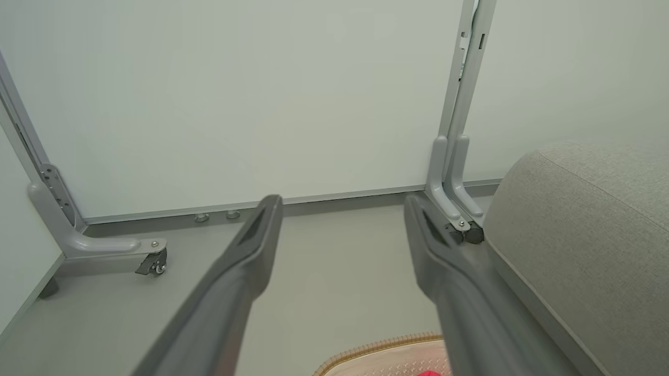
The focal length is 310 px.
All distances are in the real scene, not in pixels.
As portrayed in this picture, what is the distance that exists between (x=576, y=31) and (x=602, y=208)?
58.2 centimetres

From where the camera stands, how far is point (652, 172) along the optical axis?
44.0 cm

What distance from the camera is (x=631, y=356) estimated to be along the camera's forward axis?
0.382 metres

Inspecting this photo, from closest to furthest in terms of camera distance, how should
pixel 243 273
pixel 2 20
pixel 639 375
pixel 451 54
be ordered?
pixel 243 273 < pixel 639 375 < pixel 2 20 < pixel 451 54

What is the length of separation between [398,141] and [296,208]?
0.358 m

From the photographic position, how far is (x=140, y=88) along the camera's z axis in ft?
2.042

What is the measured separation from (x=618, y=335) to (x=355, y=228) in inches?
22.38

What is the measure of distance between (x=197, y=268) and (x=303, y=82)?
50.2cm

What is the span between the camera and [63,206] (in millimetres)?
706

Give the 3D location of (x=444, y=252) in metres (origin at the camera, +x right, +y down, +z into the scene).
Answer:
(0.029, 0.017, 0.081)

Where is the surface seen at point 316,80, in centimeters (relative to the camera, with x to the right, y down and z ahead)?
(-4.1, -24.4, 69.3)

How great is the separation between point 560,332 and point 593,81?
2.412ft

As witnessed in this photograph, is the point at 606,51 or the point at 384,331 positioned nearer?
the point at 384,331

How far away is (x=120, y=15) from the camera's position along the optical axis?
552mm

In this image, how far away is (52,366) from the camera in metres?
0.521

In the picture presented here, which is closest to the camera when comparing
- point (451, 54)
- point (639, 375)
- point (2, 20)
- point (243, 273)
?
point (243, 273)

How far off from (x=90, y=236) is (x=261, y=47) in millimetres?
658

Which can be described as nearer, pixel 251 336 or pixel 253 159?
pixel 251 336

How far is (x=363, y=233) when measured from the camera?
0.833 metres

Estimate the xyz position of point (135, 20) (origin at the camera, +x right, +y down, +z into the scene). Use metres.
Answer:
(-0.375, -0.316, 0.562)

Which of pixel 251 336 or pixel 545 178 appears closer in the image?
pixel 545 178

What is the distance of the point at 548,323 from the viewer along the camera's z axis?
1.737 feet

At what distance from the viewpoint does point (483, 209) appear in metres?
0.867
